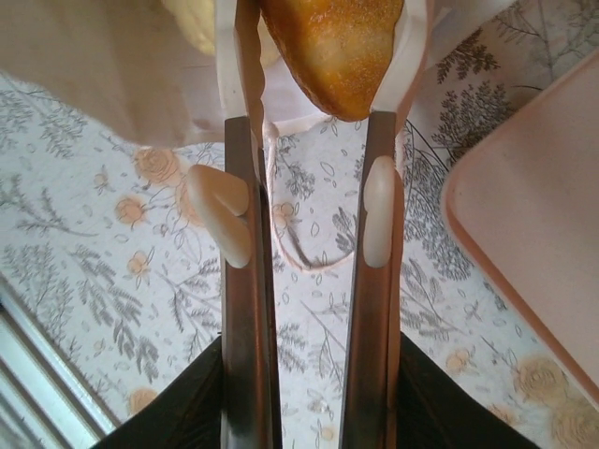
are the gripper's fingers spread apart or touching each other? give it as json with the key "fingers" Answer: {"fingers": "spread apart"}
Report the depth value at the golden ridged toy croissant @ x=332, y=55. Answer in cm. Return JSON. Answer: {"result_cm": 11.4}
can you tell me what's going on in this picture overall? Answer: a two-fingered gripper is reaching over a surface with a floral pattern, with a golden-brown item between its tips. there's a pale, soft-looking bag or cloth behind it with something yellowish by it. a flat pink object sits off to the right and a metallic strip runs along the lower left.
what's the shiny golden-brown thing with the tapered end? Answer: it looks like a piece of baked bread or pastry, maybe a croissant.
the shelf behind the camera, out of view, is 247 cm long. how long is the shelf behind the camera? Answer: the shelf is 247 cm long.
